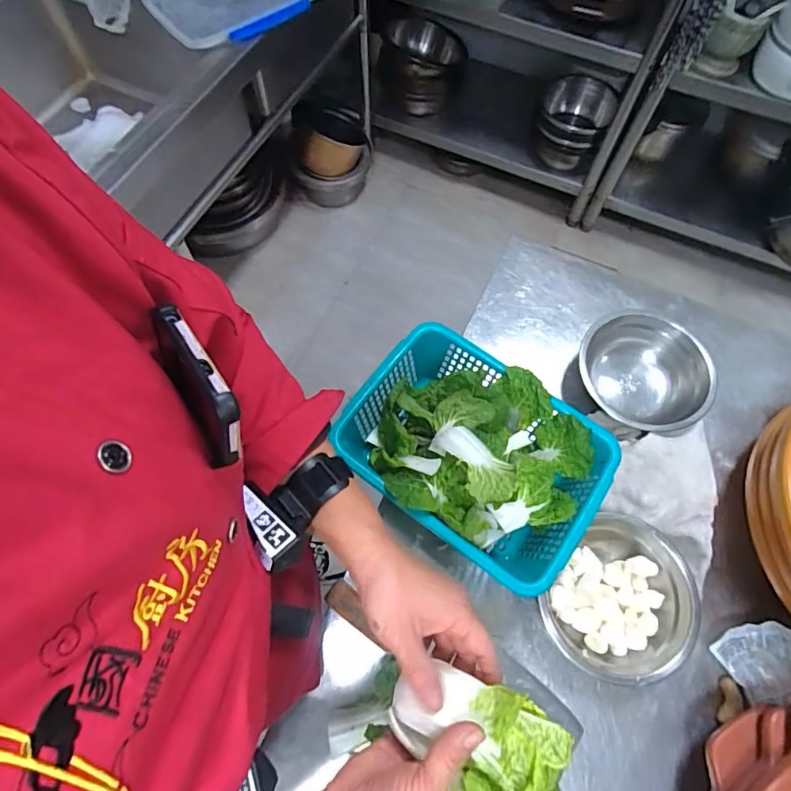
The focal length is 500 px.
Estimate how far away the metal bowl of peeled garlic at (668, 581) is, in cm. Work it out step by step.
Edge pixels: (666, 538), (576, 666)
True span ~ 17.9 cm
Apparent span = sqrt((666 - 576)**2 + (666 - 538)**2) = 156 px
Distance = focal length * true span / apparent span = 500 * 17.9 / 156 = 57.4 cm
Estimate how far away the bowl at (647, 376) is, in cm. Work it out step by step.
Edge pixels: (579, 373), (715, 373)
True span ~ 18.6 cm
Apparent span = 715 - 579 = 136 px
Distance = focal length * true span / apparent span = 500 * 18.6 / 136 = 68.4 cm
